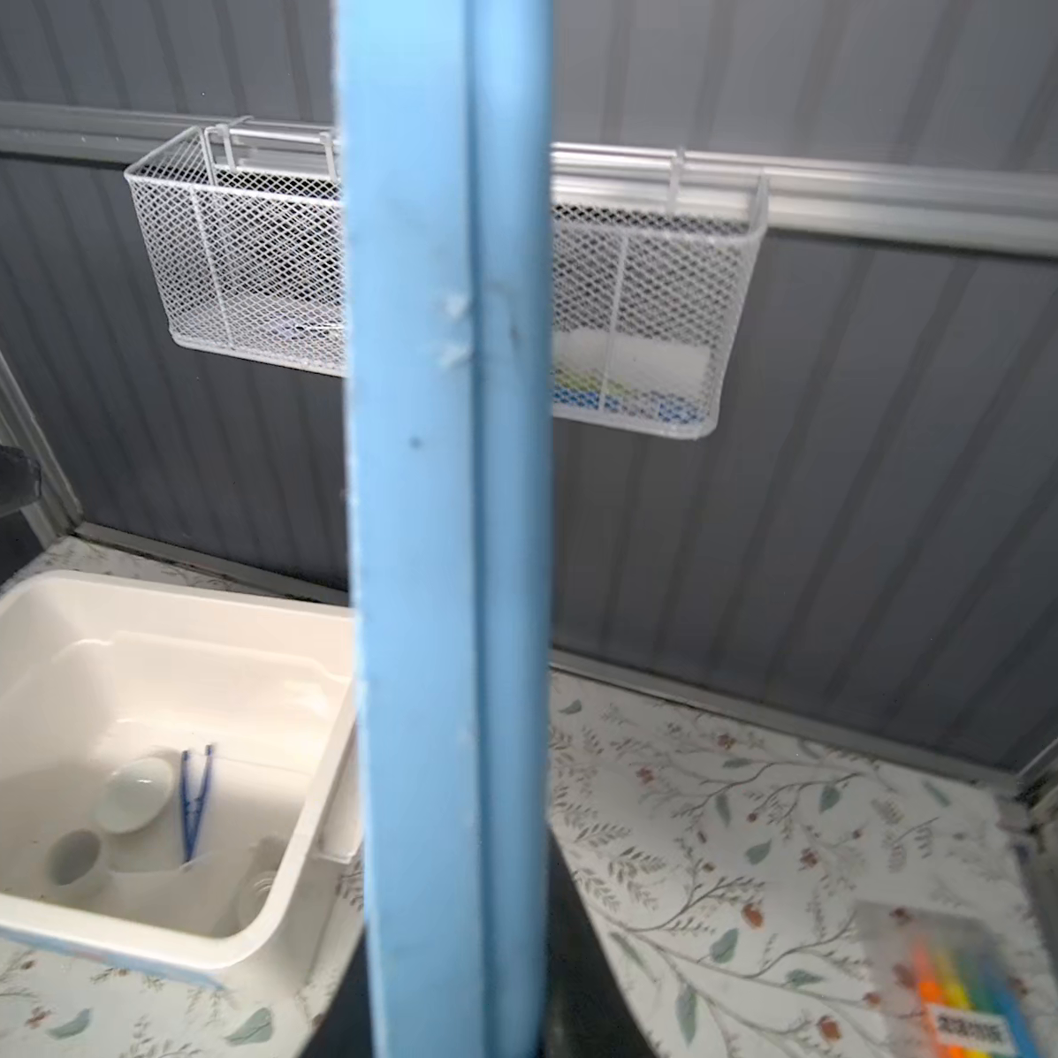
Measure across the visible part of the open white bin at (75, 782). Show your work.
Real size: about 25.6 cm
Endpoints: (42, 944), (118, 578)
Apparent size = sqrt((118 - 42)^2 + (944 - 578)^2) = 374 px
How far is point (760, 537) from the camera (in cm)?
52.1
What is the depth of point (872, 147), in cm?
34.5
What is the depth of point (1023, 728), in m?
0.547
